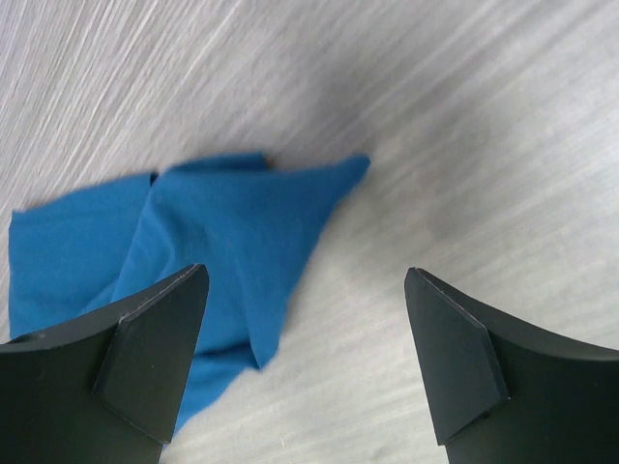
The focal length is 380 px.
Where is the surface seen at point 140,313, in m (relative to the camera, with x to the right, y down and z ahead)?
(-0.043, 0.021, 0.094)

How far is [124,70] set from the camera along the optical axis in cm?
19.4

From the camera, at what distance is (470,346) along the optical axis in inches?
3.57

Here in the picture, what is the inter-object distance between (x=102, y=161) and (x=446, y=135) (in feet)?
0.630

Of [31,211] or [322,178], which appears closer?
[322,178]

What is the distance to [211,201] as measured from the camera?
0.173 m

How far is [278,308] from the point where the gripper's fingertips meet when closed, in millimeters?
45

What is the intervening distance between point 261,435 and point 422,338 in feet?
0.584

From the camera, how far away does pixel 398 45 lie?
0.143 m

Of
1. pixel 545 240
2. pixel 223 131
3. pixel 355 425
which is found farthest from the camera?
pixel 355 425

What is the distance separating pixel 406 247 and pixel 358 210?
0.090 feet

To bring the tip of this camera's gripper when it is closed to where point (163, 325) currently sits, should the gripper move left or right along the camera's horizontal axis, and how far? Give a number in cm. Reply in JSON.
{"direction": "left", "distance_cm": 3.9}

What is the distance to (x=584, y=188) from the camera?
13.6 cm

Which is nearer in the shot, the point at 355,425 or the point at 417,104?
the point at 417,104

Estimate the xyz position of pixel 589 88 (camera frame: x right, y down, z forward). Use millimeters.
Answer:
(93, -48, 126)

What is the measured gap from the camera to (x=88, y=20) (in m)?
0.192

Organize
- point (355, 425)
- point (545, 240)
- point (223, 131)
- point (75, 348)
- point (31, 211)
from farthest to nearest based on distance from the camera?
point (31, 211)
point (355, 425)
point (223, 131)
point (545, 240)
point (75, 348)

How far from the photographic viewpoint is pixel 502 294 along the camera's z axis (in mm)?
161

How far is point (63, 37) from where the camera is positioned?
202 millimetres

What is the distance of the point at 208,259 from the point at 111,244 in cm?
8.2

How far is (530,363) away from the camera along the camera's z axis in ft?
0.218

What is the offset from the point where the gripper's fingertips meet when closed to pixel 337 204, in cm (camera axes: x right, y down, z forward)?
(1.5, -3.0, 2.6)

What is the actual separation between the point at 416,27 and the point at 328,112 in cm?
4.6

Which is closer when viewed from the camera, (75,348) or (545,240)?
(75,348)

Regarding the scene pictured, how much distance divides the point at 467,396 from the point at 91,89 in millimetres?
229

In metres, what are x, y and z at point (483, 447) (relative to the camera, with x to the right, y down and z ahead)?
(0.039, 0.049, 0.085)

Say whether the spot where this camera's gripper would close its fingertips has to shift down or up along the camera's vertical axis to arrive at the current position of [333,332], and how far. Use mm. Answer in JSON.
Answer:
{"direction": "down", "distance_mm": 36}
